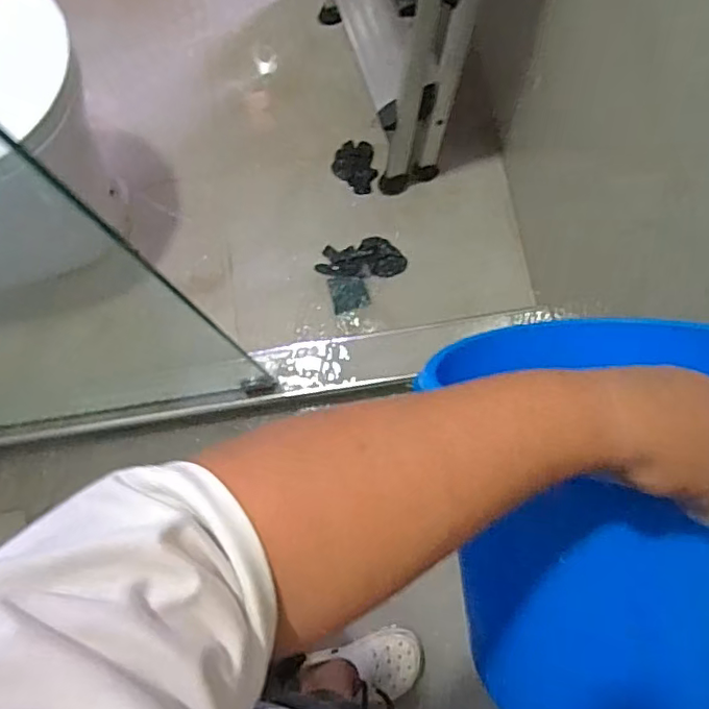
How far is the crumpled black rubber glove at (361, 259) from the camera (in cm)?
120.7
